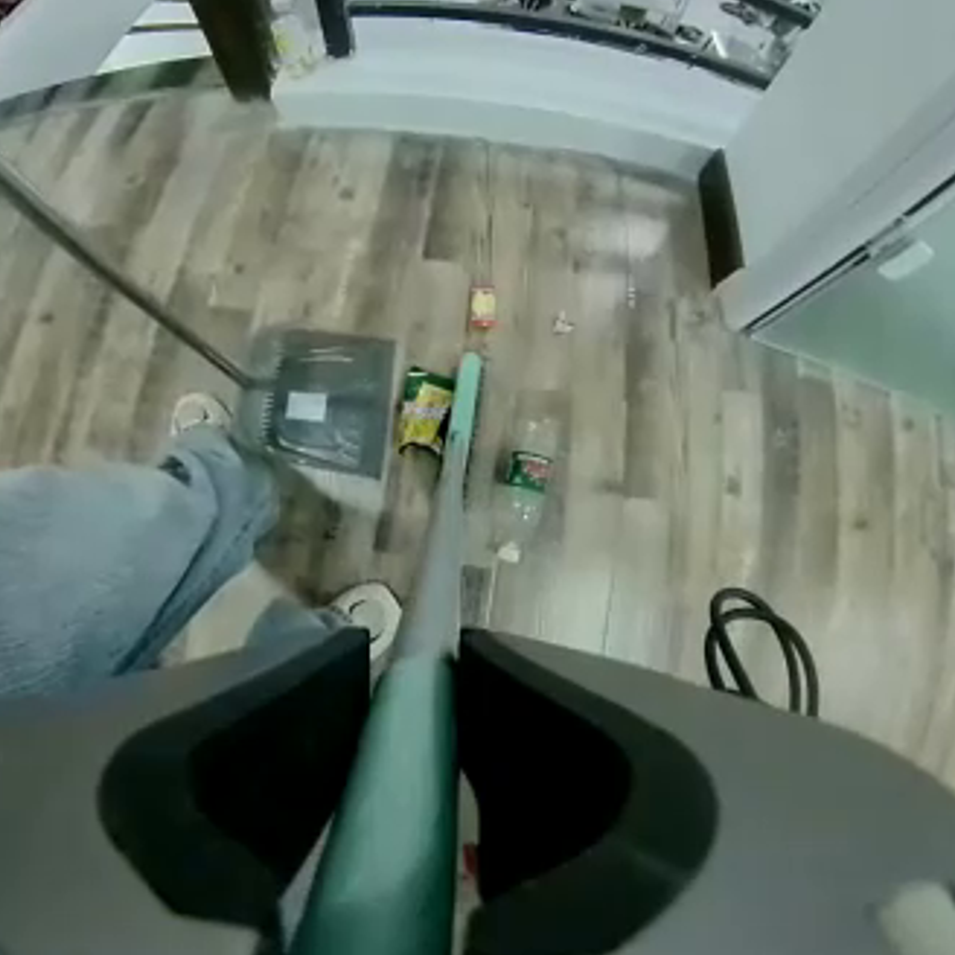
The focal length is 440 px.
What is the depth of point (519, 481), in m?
0.756
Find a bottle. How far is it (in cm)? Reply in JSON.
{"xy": [537, 438], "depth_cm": 78.8}
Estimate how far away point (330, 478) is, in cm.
78.6
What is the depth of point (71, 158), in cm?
99.9
